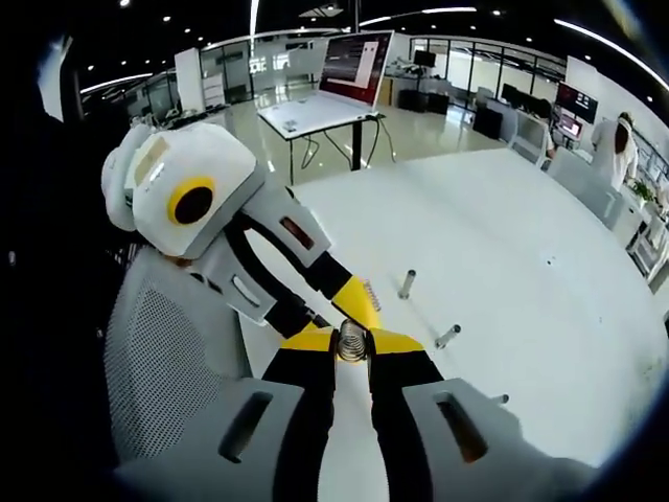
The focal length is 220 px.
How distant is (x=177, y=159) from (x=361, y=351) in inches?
4.79

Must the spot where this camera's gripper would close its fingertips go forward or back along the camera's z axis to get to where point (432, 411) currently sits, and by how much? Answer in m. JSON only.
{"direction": "back", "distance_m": 0.079}

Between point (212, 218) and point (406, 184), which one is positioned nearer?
point (212, 218)

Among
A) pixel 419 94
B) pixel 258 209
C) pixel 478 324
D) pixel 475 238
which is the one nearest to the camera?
pixel 258 209

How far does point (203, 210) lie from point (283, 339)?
24.3 centimetres

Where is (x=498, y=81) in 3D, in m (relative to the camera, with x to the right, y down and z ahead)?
(3.264, -3.395, 2.868)

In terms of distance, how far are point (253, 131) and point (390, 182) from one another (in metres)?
3.227

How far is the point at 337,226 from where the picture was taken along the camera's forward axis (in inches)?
17.85

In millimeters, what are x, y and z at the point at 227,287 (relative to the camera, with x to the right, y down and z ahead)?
(-72, 28, 122)

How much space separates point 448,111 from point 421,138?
2.083 meters

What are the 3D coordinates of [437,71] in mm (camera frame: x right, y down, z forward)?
(2047, -3708, 3465)

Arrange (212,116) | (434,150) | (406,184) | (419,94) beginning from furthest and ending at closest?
(419,94) > (434,150) > (212,116) > (406,184)

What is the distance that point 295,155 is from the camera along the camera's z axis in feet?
7.475

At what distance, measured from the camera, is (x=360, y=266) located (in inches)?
14.85

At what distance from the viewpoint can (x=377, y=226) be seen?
0.454 m

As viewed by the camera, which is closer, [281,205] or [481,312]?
[281,205]

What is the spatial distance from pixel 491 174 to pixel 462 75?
477.8 centimetres

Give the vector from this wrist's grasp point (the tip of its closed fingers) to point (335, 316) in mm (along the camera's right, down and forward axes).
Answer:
(-16, 46, 182)

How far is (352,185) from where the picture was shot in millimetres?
568

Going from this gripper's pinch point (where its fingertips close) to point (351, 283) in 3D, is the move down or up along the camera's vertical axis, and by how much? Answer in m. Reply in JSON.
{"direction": "up", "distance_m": 0.037}

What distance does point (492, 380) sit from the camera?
213 mm

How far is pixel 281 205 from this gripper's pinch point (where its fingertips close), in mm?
92

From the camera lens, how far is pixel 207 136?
2.91 inches

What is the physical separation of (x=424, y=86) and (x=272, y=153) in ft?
11.298

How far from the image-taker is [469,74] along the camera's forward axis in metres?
3.189

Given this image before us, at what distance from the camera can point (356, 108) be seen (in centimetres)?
54.7

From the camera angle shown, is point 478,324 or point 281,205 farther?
point 478,324
